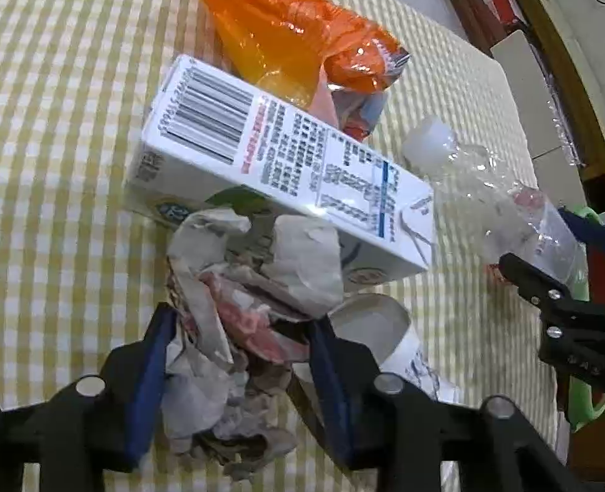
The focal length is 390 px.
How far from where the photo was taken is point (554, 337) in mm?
163

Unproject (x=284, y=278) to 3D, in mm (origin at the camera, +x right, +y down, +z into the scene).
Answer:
(-4, 8, 98)

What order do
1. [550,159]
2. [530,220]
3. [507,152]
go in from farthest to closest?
1. [550,159]
2. [507,152]
3. [530,220]

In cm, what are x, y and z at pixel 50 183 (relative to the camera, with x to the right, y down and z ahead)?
(-9.0, -2.1, 11.5)

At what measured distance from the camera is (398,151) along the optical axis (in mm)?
213

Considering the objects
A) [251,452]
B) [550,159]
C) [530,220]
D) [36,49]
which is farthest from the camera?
[550,159]

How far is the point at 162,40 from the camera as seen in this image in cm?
15.0

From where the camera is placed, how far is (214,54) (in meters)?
0.162

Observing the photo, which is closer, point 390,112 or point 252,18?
point 252,18

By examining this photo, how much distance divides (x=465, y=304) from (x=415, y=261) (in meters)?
0.114

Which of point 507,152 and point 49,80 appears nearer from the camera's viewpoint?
point 49,80

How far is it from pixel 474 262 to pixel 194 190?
0.192 m

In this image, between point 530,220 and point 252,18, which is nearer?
point 252,18

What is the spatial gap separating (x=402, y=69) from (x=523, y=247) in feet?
0.449

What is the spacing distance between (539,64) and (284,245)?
1425mm

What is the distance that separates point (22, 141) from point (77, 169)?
26 mm

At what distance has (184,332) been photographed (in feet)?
0.331

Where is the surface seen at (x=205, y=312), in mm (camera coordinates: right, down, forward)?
(-25, 18, 97)

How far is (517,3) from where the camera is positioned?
1.089m

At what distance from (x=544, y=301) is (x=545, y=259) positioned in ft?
0.125

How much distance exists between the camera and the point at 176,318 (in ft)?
0.338

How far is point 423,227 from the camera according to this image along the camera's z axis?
134mm

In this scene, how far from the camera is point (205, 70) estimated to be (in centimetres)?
10.0
